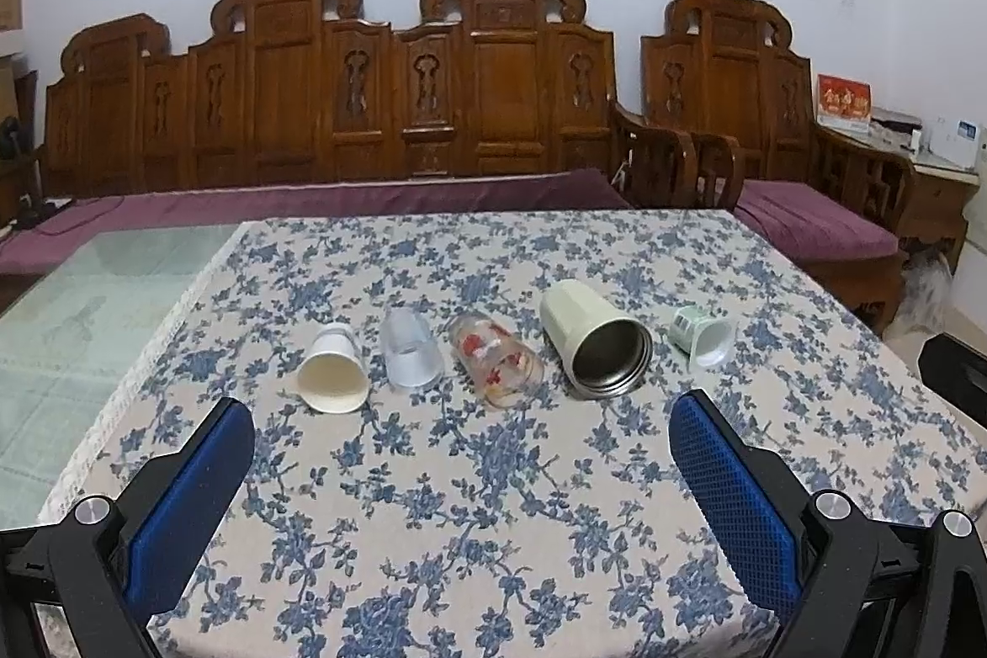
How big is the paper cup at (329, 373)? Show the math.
Actual size ≈ 8.5 cm
Edges: (319, 332), (340, 414)
Size in the image = √((340 − 319)² + (414 − 332)²) = 85 px
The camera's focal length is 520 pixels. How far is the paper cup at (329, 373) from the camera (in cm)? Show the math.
Depth = focal length × actual size / size in the image = 520 × 8.5 / 85 = 52.0 cm
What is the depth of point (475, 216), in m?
0.96
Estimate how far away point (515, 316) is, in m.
0.65
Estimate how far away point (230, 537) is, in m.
0.34
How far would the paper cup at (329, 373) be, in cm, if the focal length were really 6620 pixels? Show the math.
Depth = focal length × actual size / size in the image = 6620 × 8.5 / 85 = 662.0 cm
